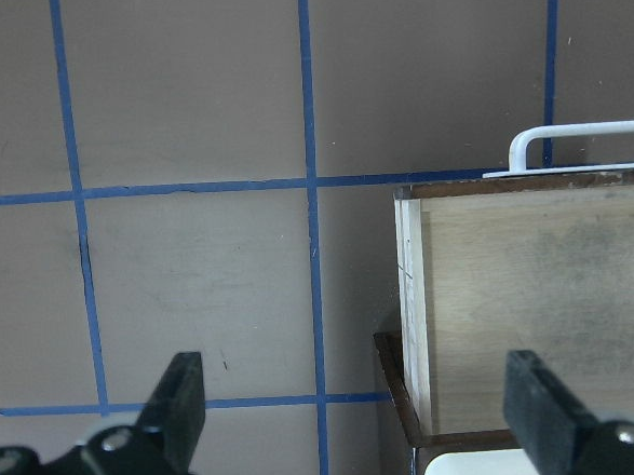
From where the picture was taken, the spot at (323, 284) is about 0.532m away.
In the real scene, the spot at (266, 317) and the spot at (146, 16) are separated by 0.323m, point to point.
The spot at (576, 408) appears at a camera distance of 0.109m.
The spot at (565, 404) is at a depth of 0.110m.
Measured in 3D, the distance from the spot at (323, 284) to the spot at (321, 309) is 0.027m.
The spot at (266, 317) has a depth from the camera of 0.537m.
